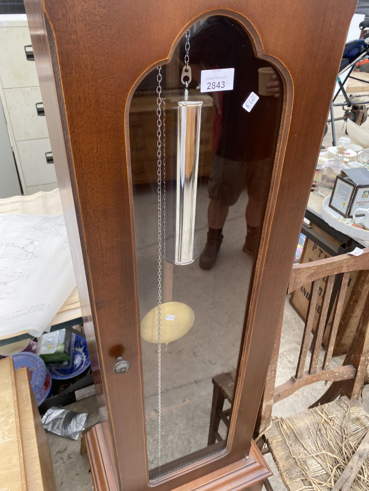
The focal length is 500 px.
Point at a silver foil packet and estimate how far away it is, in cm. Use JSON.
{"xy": [64, 422], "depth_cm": 166.7}
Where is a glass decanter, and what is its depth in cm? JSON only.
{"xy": [332, 169], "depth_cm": 189.6}
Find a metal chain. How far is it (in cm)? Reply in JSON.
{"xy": [159, 257], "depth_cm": 90.3}
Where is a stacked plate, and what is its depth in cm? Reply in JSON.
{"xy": [35, 374], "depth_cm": 164.8}
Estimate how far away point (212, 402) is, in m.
1.147
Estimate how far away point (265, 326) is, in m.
1.002
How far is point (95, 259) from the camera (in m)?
0.793
